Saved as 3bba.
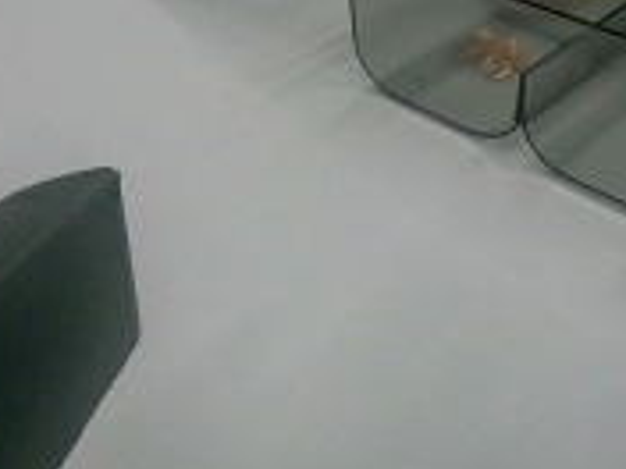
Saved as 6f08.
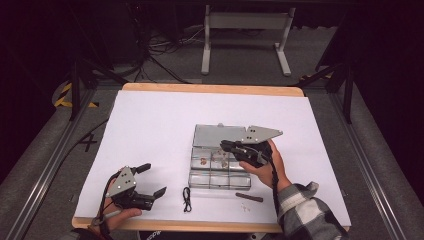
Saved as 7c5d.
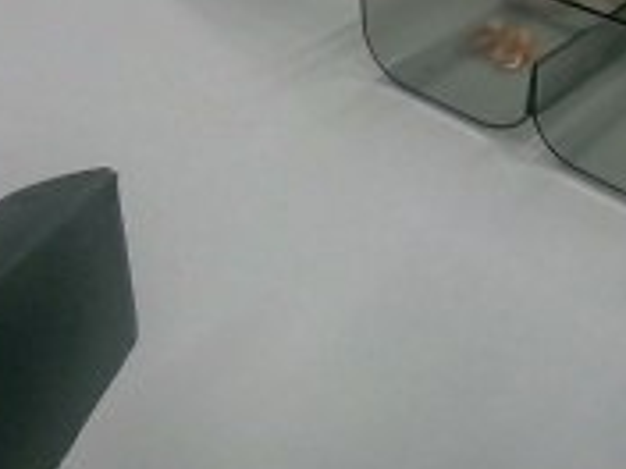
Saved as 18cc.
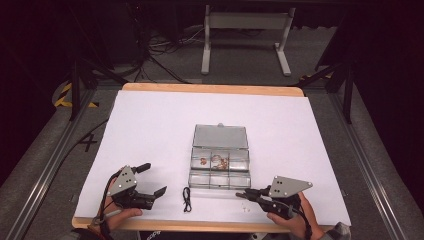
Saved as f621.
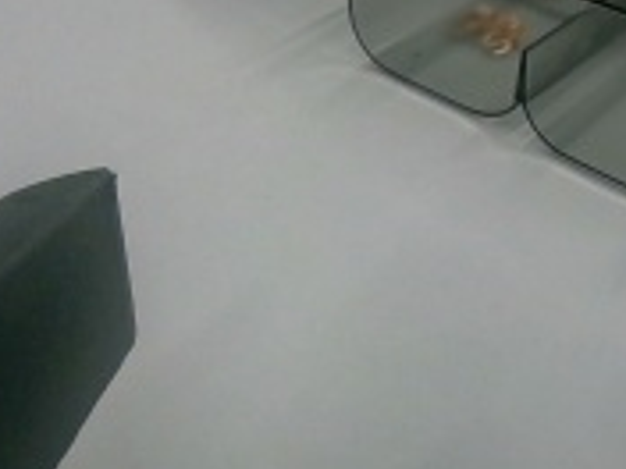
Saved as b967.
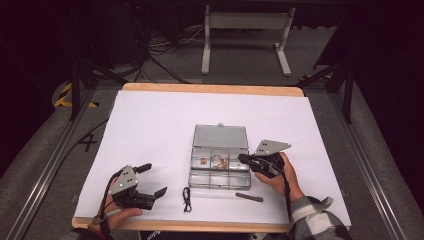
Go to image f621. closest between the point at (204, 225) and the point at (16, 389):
point at (16, 389)
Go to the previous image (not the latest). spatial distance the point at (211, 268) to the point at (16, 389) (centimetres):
10.2
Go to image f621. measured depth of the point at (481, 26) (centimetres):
18.5
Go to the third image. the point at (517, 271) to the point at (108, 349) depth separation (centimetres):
8.3
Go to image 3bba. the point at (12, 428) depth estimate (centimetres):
7.1
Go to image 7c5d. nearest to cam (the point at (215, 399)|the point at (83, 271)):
point at (83, 271)
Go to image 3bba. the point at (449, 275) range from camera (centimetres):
17.3
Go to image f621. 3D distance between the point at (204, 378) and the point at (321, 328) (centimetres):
2.5
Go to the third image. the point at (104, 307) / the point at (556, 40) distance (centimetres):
12.8
